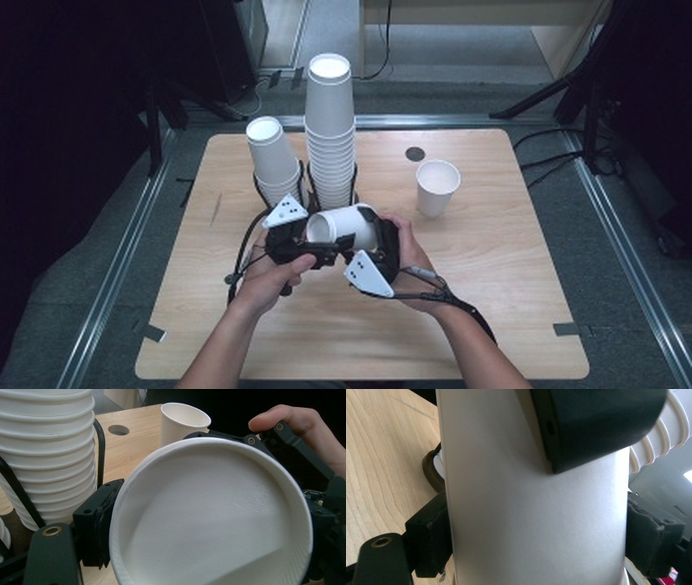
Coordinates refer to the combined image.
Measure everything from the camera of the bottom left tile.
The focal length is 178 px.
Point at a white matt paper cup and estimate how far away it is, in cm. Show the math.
Pixel: (212, 524)
Opposite edges: (113, 510), (308, 510)
Apparent size = 308 − 113 = 195 px
Actual size ≈ 8.0 cm
Depth = focal length × actual size / apparent size = 178 × 8.0 / 195 = 7.3 cm
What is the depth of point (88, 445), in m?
0.166
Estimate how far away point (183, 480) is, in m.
0.078
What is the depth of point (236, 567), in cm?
8.3
